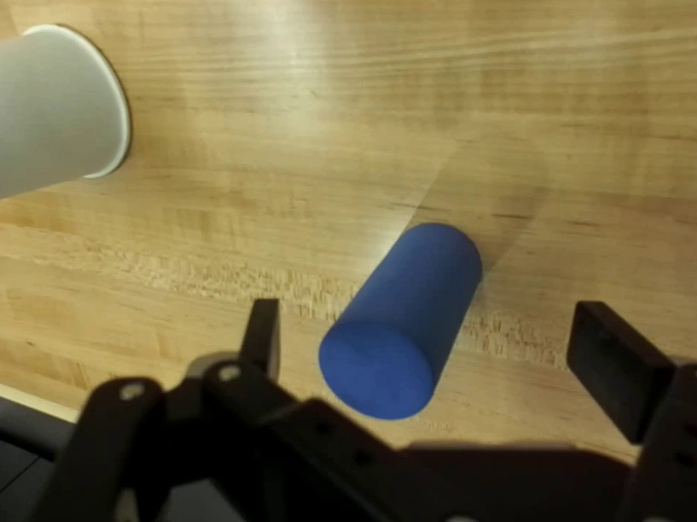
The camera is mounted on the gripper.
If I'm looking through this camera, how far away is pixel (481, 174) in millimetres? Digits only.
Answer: 200
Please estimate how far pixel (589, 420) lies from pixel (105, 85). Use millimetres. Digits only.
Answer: 261
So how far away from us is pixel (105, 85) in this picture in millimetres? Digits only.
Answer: 245
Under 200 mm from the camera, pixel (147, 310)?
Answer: No.
